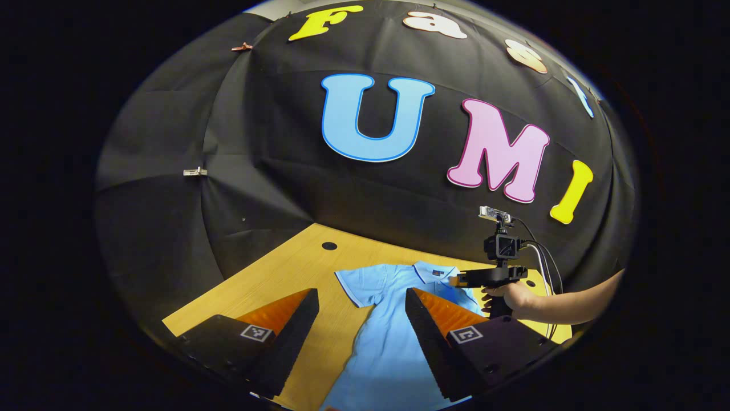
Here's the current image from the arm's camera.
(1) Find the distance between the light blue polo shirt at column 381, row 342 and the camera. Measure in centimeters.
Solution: ~25.9 centimeters
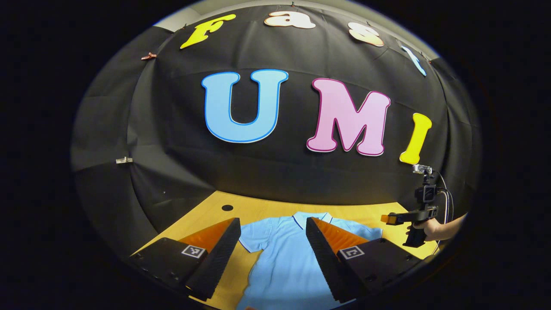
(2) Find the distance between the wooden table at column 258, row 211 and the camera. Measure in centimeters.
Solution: ~55.1 centimeters
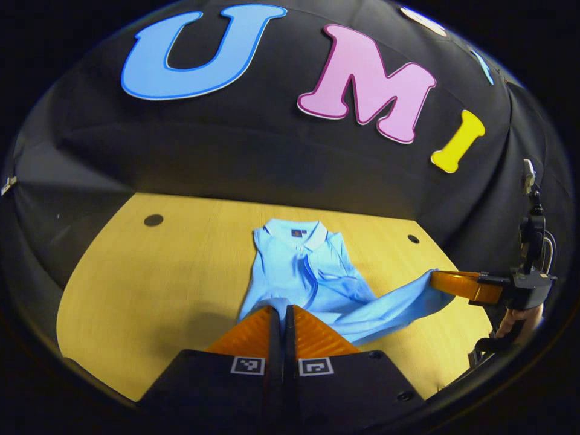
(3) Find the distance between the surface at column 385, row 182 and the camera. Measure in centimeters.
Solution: ~53.4 centimeters
